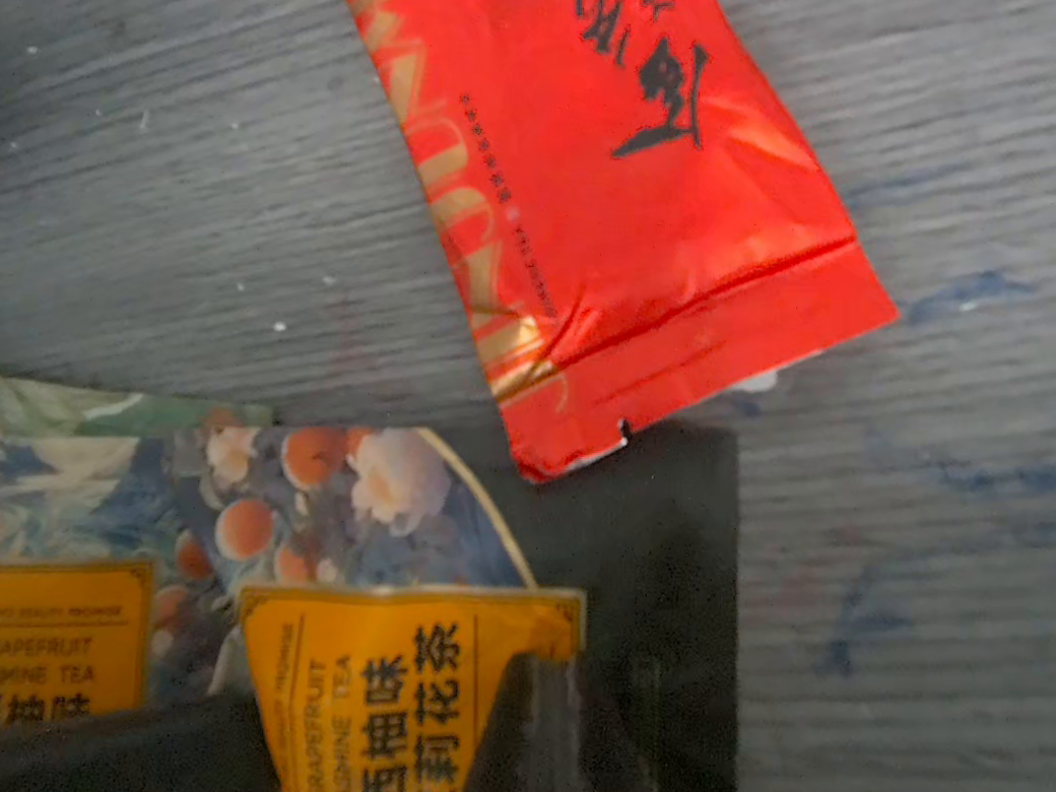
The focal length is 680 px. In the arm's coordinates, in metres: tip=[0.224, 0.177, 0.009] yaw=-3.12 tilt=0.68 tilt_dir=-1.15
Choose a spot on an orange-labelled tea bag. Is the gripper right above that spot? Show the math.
Orange-labelled tea bag: pixel (388, 726)
Spot straight below the gripper: (575, 684)
Error right in the image ≈ -0.022 m
Error up in the image ≈ -0.004 m
Image right, in the arm's axes = (cos(yaw), sin(yaw)) = (cos(-3.12), sin(-3.12)) = (-1.000, -0.022)
Image up, in the arm's axes = (-sin(yaw), cos(yaw)) = (0.022, -1.000)
Move = error right · image right + error up · image up = -0.022 · (-1.000, -0.022) + (-0.004) · (0.022, -1.000) = (0.022, 0.004) m
New position = tip + move = (0.224, 0.177) + (0.022, 0.004) = (0.246, 0.181) m
Length of the move = √(0.022² + 0.004²) = 0.022 m
Lined up (within 0.02 m)? 0.022 ≥ 0.02, so no
